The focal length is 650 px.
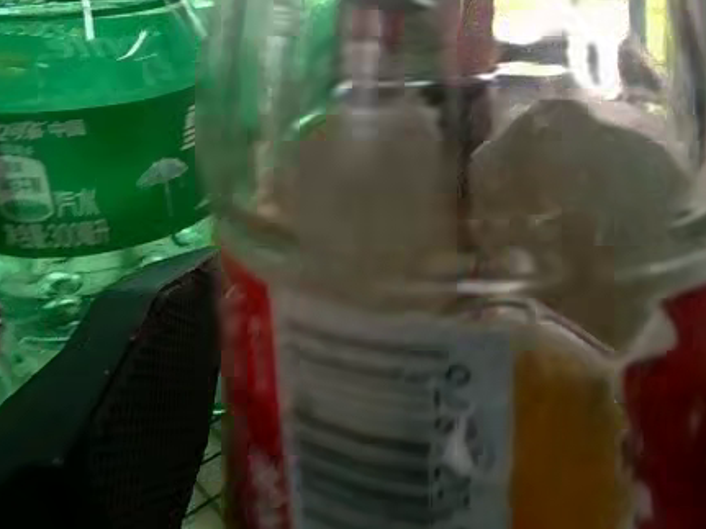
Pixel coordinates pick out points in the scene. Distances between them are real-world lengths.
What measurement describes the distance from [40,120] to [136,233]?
0.03 m

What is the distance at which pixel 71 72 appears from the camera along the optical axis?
123 mm

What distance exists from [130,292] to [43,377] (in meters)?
0.01

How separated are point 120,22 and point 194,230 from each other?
0.04 meters

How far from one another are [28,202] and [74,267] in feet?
0.05

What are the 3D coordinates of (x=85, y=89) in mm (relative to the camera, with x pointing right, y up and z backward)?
(-50, 33, -124)

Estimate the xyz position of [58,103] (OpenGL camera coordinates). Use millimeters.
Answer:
(-54, 30, -122)

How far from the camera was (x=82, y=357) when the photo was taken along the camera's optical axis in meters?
0.07

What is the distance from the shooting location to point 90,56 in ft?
0.41

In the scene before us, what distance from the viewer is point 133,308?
71 millimetres

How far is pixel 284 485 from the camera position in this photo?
0.06 metres

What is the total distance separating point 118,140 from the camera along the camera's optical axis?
0.13 metres

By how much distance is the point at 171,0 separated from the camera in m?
0.14

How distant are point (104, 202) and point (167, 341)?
67 mm

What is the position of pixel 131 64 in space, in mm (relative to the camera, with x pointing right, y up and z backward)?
(-43, 39, -128)

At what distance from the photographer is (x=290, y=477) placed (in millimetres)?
63

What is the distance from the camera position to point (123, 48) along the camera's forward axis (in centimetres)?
12.8
